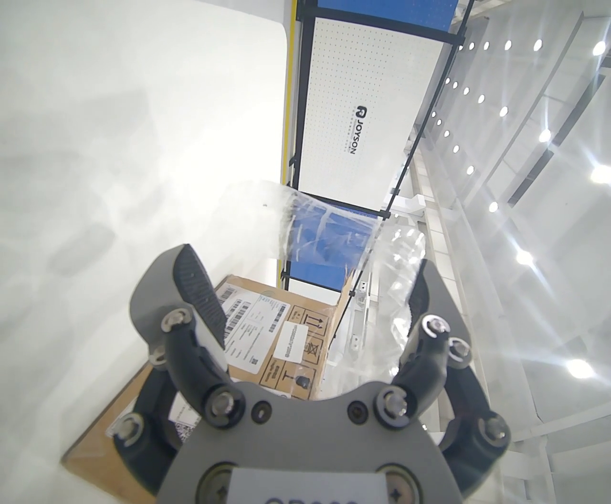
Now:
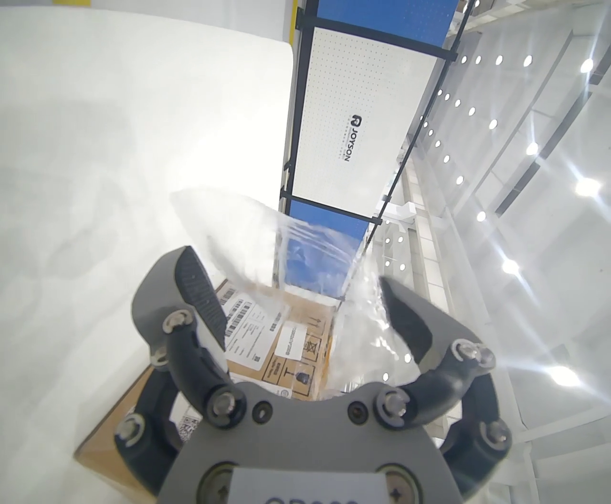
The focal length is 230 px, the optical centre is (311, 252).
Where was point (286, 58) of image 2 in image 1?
[279, 42]
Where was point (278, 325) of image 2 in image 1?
[277, 326]
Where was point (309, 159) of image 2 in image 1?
[314, 154]
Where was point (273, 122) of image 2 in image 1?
[268, 111]
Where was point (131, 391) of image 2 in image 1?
[121, 395]
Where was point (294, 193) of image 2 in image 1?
[300, 188]
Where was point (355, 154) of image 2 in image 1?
[361, 146]
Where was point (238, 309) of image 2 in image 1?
[237, 310]
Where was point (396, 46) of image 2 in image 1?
[401, 33]
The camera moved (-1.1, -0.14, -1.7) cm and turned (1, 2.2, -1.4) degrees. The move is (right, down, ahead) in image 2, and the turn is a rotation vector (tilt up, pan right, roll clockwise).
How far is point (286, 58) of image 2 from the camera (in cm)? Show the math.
Same point in image 1: (279, 42)
Lens distortion: too large to triangulate
Depth ~ 29.4 cm
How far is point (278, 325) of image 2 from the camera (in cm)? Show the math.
Same point in image 1: (277, 326)
Lens distortion: small
Without the rotation = (277, 326) rotated by (-1, -2.2, 1.4) degrees = (266, 330)
Parallax in x = 266 - 278 = -12 px
Pixels from centre = 266 - 311 = -45 px
Depth = (focal length * move right - pixels from centre * move ahead) / parallax = (230 * (-1.1) - (-45) * (-1.7)) / (-12) = (-253 - 76.5) / (-12) = -329.5 / (-12) = 27.5 cm
